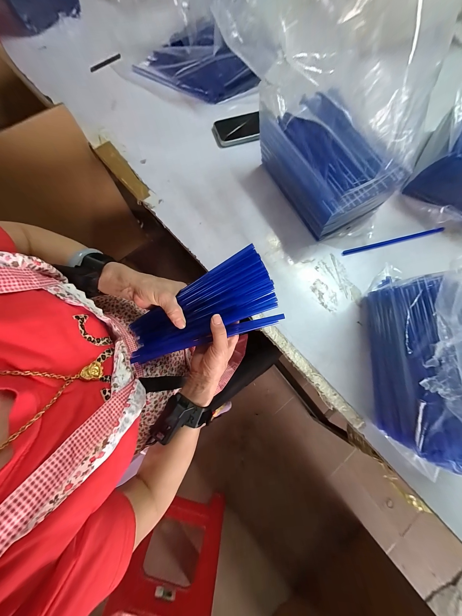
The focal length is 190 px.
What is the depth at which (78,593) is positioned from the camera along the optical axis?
0.537 feet

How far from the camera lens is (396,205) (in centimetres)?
45.3

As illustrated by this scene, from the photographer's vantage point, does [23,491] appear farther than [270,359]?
No

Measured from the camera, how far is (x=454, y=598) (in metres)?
0.881

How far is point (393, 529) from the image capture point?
36.35 inches

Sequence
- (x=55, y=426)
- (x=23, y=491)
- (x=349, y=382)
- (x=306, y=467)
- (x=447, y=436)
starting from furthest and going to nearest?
(x=306, y=467)
(x=349, y=382)
(x=447, y=436)
(x=55, y=426)
(x=23, y=491)

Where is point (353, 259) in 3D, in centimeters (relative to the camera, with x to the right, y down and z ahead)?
(26.9, -10.8, 42.6)

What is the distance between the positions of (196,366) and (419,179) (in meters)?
0.617

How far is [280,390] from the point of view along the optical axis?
1082mm

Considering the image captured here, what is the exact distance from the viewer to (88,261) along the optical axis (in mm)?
308

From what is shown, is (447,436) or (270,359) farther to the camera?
(270,359)

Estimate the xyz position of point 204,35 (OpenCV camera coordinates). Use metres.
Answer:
(-0.064, -0.662, 0.472)

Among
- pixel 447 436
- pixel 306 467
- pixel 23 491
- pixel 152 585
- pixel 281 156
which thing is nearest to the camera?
pixel 23 491

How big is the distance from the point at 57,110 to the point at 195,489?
4.742ft

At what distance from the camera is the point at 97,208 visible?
626 millimetres

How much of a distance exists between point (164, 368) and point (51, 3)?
1049 millimetres

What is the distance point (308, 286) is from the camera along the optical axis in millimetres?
408

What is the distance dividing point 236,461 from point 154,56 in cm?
159.0

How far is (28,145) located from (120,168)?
0.661 feet

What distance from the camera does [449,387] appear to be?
0.231m

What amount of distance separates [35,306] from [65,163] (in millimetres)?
536

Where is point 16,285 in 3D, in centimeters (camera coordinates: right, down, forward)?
(-21.1, -2.2, 19.1)

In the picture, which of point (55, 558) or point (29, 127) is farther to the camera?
point (29, 127)
